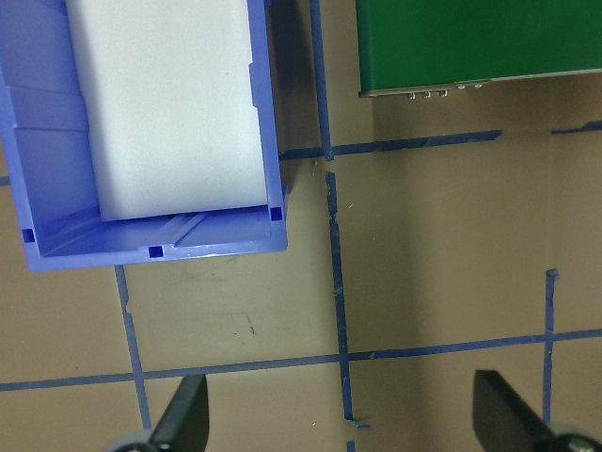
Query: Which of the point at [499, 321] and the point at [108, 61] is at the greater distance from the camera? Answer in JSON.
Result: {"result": "point at [499, 321]"}
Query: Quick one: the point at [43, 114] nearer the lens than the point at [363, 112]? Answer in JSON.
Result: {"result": true}
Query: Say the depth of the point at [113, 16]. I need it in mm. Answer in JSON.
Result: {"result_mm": 405}
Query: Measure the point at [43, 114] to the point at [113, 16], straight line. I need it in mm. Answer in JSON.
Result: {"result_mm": 120}
